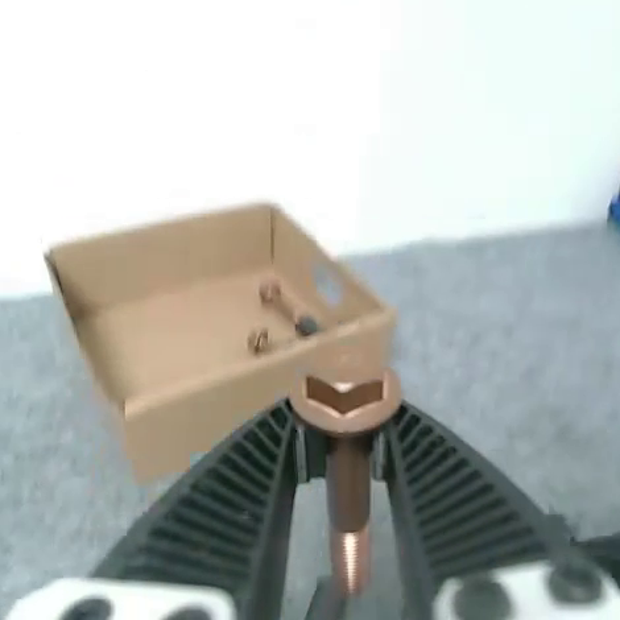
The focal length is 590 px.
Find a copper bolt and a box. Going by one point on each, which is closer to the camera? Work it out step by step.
Copper bolt: at (346, 399), depth ≈ 11.4 cm
Box: at (164, 306), depth ≈ 49.9 cm
Depths: 11.4 < 49.9
Answer: copper bolt
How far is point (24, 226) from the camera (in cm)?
46.3
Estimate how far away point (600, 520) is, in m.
0.39
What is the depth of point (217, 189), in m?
0.51
